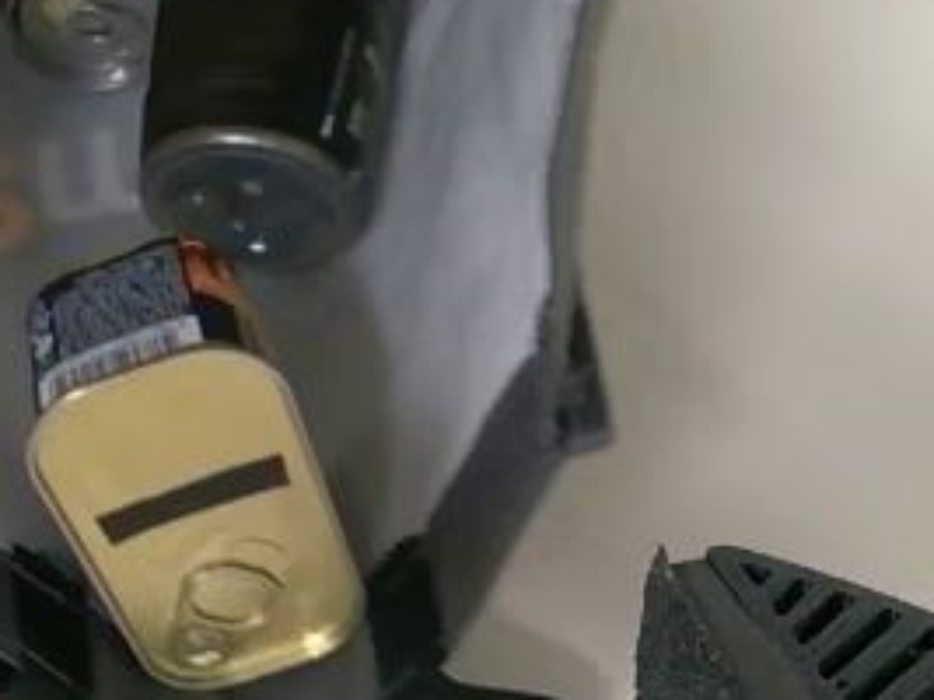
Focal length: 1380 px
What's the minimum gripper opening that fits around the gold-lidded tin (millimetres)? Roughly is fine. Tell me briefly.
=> 55 millimeters or so.
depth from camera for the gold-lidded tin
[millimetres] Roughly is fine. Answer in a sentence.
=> It's 291 millimeters away.
